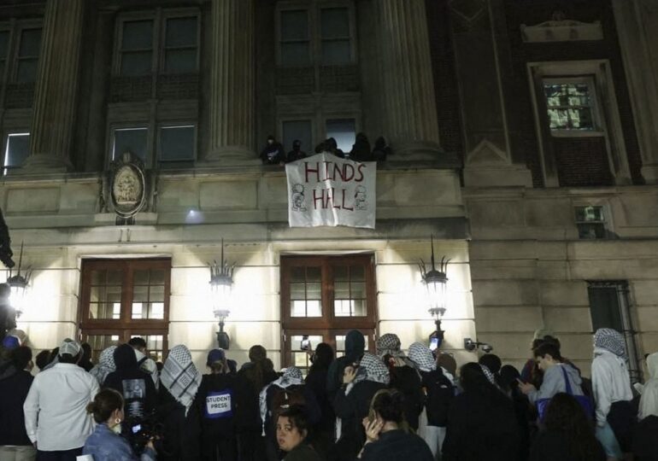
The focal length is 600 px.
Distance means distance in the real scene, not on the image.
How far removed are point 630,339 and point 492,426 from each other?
1128 cm

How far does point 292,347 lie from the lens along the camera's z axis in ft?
44.9

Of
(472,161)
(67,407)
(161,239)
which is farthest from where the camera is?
(472,161)

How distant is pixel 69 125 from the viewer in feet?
52.1

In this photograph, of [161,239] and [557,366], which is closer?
[557,366]

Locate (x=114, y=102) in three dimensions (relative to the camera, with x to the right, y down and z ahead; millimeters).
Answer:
(-6344, -3812, 17797)

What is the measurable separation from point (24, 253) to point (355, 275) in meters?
7.60

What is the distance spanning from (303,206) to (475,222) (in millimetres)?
4706

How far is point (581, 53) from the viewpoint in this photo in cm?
1727

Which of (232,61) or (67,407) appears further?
(232,61)

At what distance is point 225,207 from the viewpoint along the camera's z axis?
13875 mm

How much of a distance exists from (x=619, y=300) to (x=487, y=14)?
8.69 m

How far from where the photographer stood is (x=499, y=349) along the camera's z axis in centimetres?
1415

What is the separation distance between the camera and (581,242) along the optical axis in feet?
50.3

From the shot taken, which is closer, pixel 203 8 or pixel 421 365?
pixel 421 365

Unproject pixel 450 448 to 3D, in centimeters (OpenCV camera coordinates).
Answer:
(113, 203, 557)

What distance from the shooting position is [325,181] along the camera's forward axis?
43.4 feet

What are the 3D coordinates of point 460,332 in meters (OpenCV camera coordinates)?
(2.83, 2.20, 12.94)

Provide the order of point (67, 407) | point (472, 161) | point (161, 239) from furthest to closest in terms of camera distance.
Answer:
point (472, 161)
point (161, 239)
point (67, 407)

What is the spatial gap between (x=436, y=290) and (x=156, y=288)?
644cm

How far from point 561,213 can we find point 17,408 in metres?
13.4

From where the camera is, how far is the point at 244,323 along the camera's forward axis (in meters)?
13.1

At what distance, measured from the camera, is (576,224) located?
15750 mm
